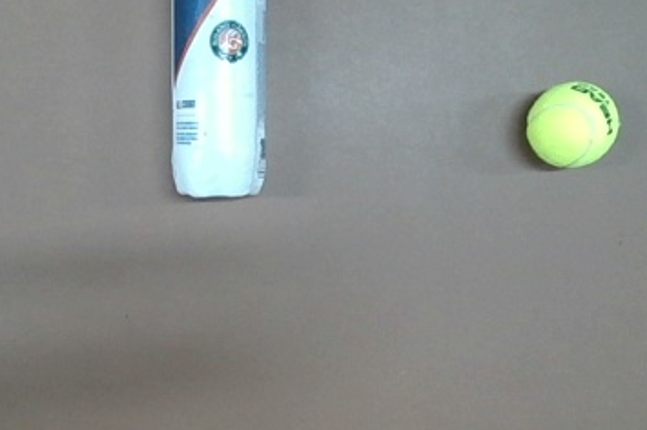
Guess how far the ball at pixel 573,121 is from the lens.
Somewhere near 53.9 cm.
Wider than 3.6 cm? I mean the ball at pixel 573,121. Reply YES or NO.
YES
